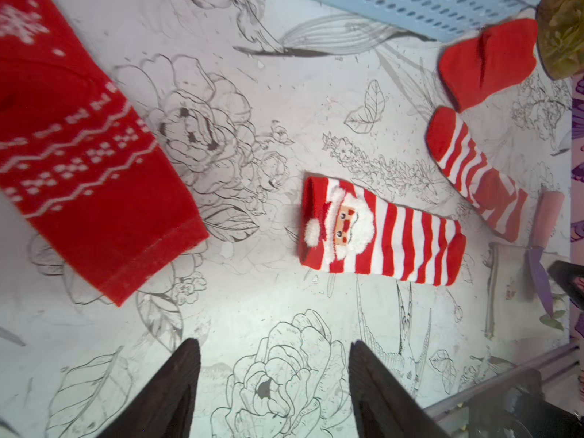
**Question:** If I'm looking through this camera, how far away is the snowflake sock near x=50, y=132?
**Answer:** The snowflake sock near x=50, y=132 sits about 130 millimeters away.

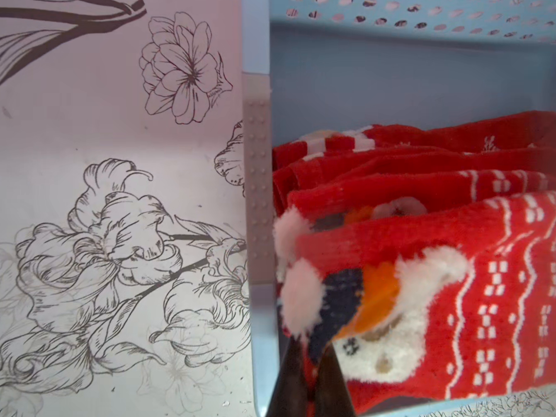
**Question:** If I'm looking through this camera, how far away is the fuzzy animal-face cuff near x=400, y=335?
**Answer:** The fuzzy animal-face cuff near x=400, y=335 sits about 96 millimeters away.

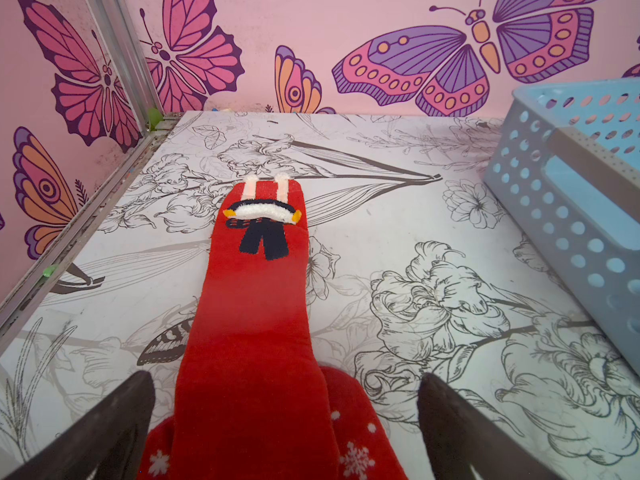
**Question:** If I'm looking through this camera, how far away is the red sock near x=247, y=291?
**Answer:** The red sock near x=247, y=291 sits about 183 millimeters away.

